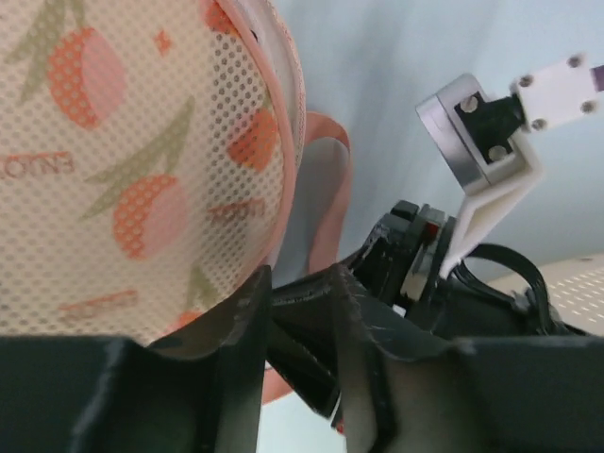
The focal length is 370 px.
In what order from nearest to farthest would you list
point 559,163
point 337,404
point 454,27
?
point 337,404 → point 454,27 → point 559,163

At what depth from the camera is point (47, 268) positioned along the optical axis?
0.378 feet

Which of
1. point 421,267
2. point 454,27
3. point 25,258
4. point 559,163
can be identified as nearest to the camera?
point 25,258

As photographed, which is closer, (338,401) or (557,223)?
(338,401)

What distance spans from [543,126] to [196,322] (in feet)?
0.392

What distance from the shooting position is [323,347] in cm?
17.4

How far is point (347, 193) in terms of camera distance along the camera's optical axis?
0.225 m

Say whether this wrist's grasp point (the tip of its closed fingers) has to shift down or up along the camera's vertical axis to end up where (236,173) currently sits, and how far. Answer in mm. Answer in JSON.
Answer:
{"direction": "up", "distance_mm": 36}

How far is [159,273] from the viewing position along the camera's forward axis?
130mm

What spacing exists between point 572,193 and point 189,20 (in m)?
0.346

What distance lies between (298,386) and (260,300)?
9.1 cm

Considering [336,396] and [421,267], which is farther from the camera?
[336,396]

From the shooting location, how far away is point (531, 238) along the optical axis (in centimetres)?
31.6

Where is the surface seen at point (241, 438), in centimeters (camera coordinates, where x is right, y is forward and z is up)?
(-1.3, 7.5, -4.5)

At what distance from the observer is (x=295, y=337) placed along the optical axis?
18.1 cm

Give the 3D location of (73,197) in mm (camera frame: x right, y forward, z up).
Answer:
(-73, 116, 8)

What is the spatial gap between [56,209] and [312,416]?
24.1cm

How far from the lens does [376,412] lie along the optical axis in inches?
2.29

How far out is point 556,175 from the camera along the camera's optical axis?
0.306m

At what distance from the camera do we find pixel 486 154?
0.405 ft

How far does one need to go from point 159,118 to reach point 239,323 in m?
0.073

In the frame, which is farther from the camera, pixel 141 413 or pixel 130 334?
pixel 130 334

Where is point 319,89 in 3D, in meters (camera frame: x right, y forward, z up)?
(0.008, 0.197, 0.072)

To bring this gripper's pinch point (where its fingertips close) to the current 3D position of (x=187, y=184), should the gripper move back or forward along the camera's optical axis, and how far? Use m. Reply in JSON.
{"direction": "back", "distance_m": 0.024}

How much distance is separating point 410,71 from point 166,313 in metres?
0.187

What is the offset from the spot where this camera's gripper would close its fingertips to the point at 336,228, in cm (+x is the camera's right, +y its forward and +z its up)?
(2.2, 8.1, 1.5)

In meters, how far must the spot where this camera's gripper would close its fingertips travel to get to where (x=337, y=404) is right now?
0.069
